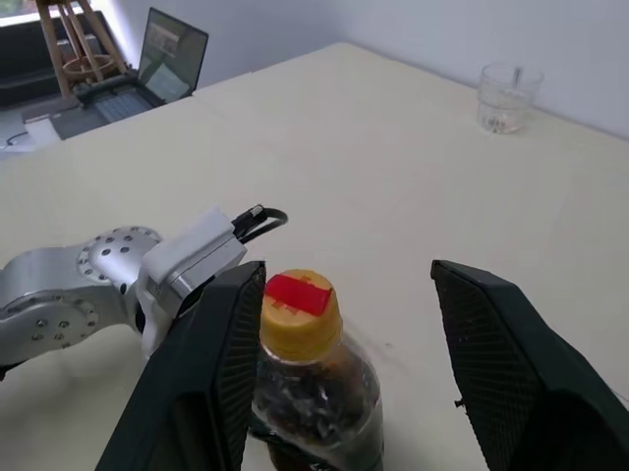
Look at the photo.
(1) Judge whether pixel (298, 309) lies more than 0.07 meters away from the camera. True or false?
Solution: True.
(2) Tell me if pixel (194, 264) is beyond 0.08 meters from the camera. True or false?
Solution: True.
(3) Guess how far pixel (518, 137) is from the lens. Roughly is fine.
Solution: 0.56 meters, roughly.
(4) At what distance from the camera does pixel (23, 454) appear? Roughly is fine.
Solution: About 0.28 meters from the camera.
